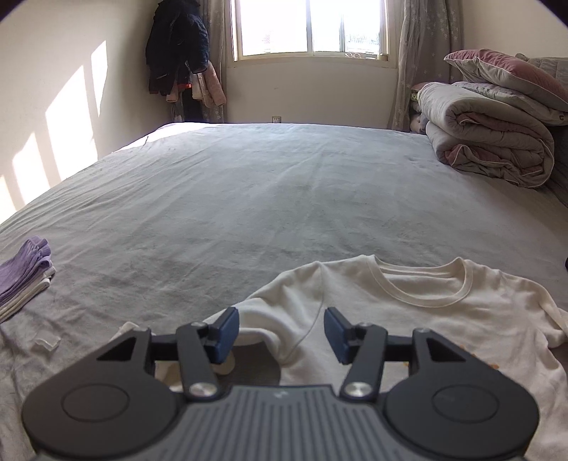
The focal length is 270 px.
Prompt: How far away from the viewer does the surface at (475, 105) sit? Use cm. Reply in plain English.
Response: The depth of the surface at (475, 105) is 58.3 centimeters.

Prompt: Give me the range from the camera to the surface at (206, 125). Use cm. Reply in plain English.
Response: Relative to the camera, the surface at (206, 125) sits at a depth of 135.4 centimeters.

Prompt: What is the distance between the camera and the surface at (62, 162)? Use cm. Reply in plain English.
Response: The surface at (62, 162) has a depth from the camera of 124.5 centimeters.

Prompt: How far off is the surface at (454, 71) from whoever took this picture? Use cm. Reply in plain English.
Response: The surface at (454, 71) appears at a camera distance of 151.1 centimeters.

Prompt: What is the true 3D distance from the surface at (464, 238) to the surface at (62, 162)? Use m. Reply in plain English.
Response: The vector from the surface at (464, 238) to the surface at (62, 162) has a length of 2.046 meters.

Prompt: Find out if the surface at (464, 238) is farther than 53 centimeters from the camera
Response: no

